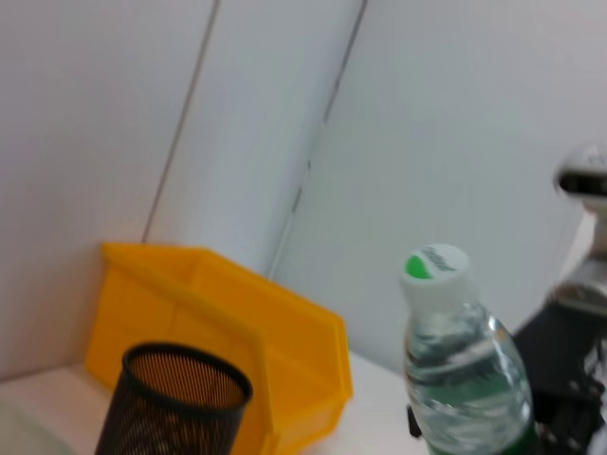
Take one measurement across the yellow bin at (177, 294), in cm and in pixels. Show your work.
Physical size ≈ 23.4 cm
Edge pixels: (103, 292), (340, 412)
Apparent size = √((340 − 103)² + (412 − 292)²) = 266 px
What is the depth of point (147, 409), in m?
0.32
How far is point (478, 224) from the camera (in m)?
0.82
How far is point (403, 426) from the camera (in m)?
0.66
